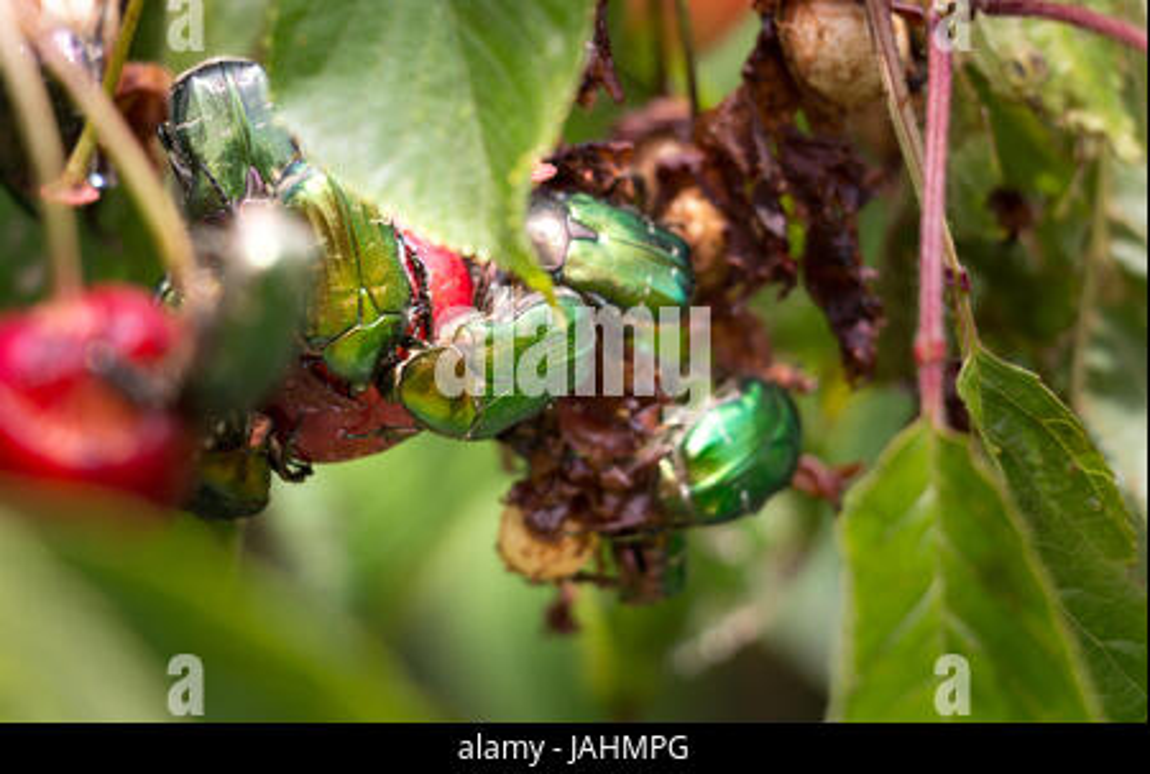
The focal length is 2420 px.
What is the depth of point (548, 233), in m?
0.234
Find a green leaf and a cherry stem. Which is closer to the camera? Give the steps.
Green leaf: at (946, 596), depth ≈ 21.7 cm
Cherry stem: at (129, 167), depth ≈ 18.9 cm
Compare the depths: 18.9 < 21.7
Closer to the camera: cherry stem
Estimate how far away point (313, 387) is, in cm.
22.9
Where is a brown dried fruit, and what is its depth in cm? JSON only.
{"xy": [543, 550], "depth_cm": 25.5}
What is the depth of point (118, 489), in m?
0.185
